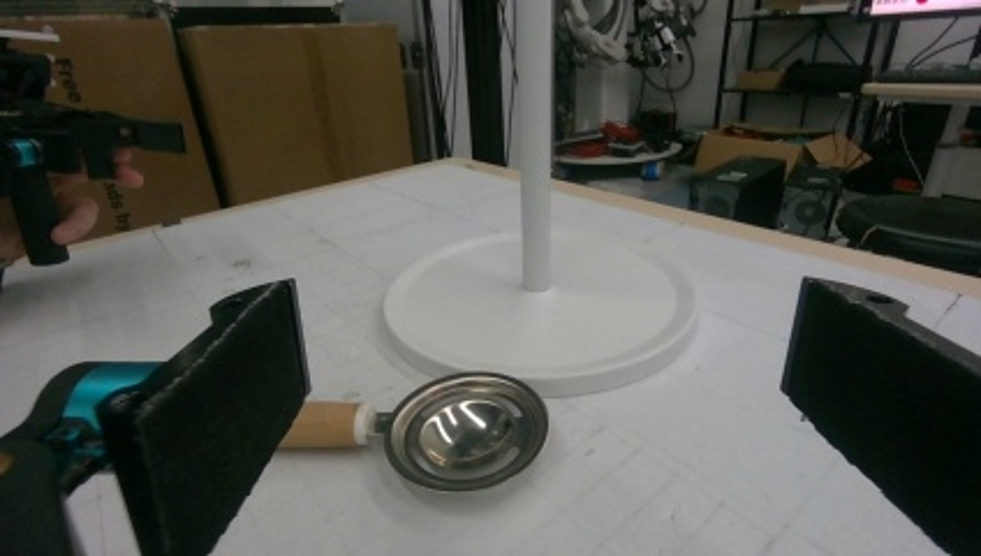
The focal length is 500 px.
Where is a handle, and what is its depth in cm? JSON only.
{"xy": [332, 422], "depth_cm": 22.2}
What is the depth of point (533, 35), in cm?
27.4
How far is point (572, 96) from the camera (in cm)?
305.2
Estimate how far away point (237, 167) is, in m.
1.775
